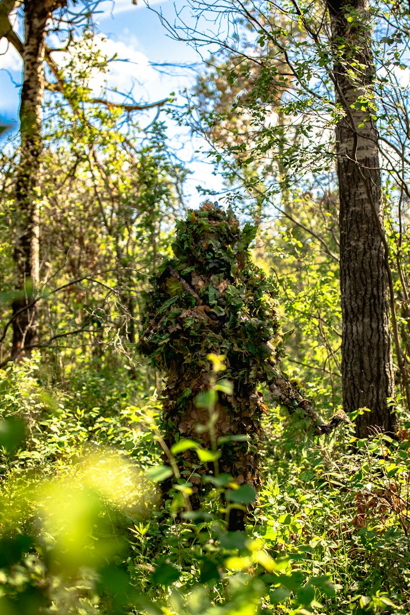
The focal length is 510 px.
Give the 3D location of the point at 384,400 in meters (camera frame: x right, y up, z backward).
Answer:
(1.54, -0.80, -4.36)

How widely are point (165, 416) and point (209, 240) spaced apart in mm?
1254

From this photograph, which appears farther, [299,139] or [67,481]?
[299,139]

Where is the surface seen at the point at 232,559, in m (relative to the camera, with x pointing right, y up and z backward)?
(0.06, -0.55, -1.10)

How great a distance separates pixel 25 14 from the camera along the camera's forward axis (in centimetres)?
767

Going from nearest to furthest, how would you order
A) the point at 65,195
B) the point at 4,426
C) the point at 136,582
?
the point at 4,426 → the point at 136,582 → the point at 65,195

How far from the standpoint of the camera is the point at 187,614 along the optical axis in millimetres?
1204

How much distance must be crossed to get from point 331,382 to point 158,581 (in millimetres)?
5363

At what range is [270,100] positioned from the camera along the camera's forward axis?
13.9ft

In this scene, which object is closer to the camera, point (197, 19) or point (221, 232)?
point (221, 232)

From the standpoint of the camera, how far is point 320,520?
2931 mm

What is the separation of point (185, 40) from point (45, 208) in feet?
14.7

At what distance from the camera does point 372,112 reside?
4.25 meters

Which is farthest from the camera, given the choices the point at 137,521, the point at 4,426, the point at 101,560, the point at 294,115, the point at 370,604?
the point at 294,115

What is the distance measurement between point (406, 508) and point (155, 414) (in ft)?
6.04

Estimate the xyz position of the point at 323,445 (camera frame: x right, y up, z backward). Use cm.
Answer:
(79, -91, -335)

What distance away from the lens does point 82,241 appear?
29.4 ft

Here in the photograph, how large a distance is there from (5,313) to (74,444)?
4.76 m

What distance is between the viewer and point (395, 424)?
427cm

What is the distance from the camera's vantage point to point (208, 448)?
3.35m

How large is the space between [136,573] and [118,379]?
5.16 metres

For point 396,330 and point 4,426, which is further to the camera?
point 396,330

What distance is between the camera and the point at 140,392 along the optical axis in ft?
22.0
